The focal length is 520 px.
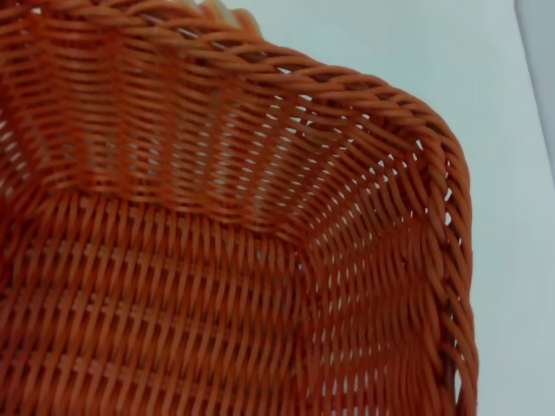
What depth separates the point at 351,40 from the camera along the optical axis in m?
0.36

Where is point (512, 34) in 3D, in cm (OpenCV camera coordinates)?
(18.7, -14.3, 43.3)

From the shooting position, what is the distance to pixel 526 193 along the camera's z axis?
355 millimetres

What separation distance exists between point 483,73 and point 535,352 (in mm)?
207

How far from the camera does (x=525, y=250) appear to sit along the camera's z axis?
1.089 ft

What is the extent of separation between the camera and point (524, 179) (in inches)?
14.18

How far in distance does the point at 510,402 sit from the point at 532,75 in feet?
0.84

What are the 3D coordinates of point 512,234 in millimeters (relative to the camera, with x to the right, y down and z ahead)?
(144, 16, 334)

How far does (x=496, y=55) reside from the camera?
1.356 ft

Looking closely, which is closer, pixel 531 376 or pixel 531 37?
pixel 531 376

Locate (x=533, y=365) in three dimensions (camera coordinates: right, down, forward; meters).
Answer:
(0.141, 0.088, 0.299)

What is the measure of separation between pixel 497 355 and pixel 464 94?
0.18m

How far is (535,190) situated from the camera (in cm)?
35.9

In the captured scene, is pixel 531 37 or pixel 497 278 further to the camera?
pixel 531 37

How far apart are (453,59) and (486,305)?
189 millimetres

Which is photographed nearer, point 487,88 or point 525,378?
point 525,378

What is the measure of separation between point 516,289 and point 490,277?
1.8cm

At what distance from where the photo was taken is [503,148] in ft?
1.21

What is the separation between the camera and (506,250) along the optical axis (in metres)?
0.33

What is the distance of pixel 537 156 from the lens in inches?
14.77
